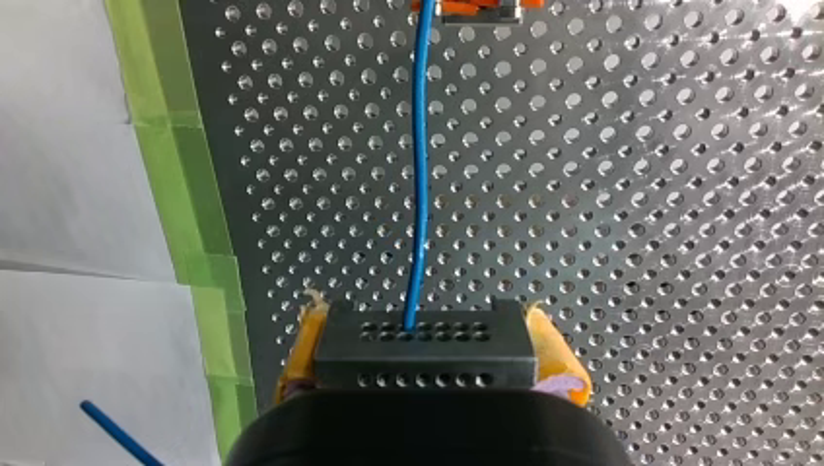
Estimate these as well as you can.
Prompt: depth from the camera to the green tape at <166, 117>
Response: Close to 15.2 inches.

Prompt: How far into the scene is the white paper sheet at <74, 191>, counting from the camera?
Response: About 16.7 inches.

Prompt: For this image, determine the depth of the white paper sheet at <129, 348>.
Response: 19.1 inches, roughly.

